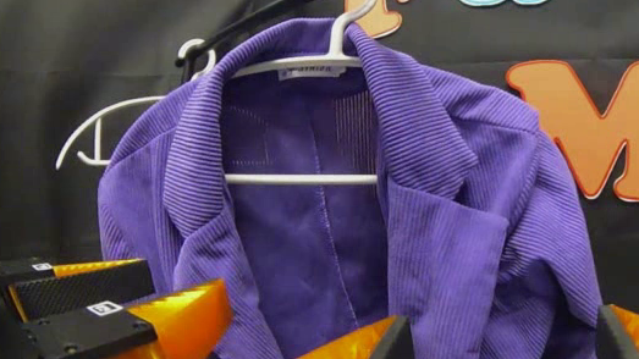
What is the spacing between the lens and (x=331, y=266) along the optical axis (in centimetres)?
35.5

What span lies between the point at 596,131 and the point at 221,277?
2.316 feet

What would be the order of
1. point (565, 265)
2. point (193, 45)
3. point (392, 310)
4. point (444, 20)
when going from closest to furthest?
point (565, 265) → point (392, 310) → point (193, 45) → point (444, 20)

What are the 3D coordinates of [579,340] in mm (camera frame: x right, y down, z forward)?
(208, 171, 262)

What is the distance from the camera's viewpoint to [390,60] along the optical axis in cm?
27.9

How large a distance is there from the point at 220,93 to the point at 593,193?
691mm

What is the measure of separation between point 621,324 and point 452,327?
161 mm

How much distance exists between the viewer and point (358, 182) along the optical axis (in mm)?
318

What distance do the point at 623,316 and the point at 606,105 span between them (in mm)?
685

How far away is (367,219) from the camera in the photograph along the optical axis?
0.340 m

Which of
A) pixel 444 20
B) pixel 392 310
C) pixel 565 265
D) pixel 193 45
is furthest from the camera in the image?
pixel 444 20

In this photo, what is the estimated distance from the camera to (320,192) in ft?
1.129

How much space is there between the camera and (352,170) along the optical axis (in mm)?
330

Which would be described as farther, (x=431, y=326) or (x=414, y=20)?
(x=414, y=20)

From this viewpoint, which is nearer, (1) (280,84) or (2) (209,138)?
(2) (209,138)

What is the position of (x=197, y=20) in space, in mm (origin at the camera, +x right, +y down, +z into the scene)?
(-407, -492, 1045)

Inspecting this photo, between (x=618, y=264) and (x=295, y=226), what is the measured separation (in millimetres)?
665

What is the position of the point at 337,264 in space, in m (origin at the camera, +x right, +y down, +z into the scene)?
(0.013, 0.087, 0.355)

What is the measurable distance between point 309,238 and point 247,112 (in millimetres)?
134

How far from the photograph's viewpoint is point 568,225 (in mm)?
250

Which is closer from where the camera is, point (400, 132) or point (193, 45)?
point (400, 132)

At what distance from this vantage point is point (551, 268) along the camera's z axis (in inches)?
9.63

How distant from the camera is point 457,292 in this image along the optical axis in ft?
0.824
